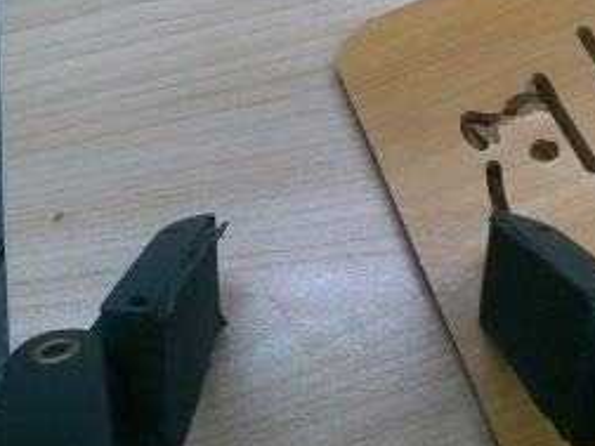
Looking at point (390, 390) and point (548, 239), what sits nearer the lens is point (548, 239).
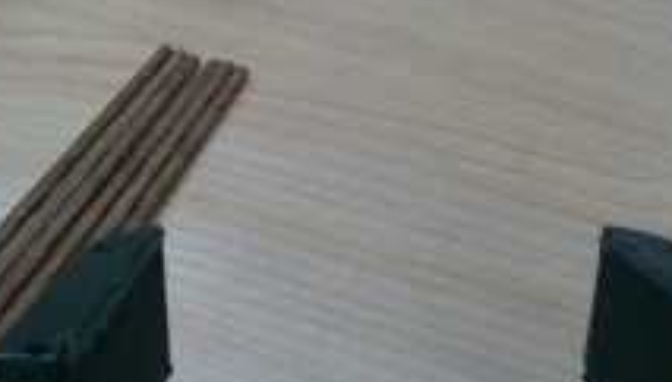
Looking at point (493, 71) and point (670, 310), what sits nearer the lens is point (670, 310).
